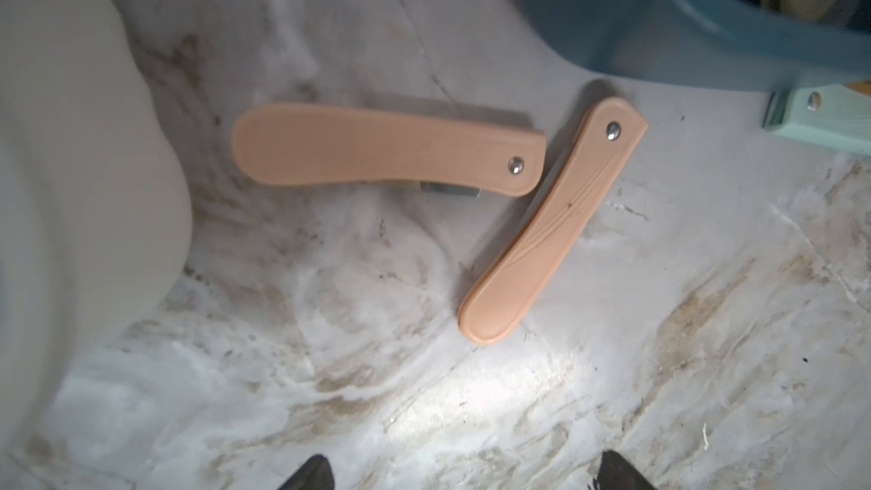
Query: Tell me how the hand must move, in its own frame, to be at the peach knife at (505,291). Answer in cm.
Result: Right by 1.5 centimetres; up by 2.8 centimetres; forward by 4.7 centimetres
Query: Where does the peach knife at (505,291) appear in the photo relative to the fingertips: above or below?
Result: Above
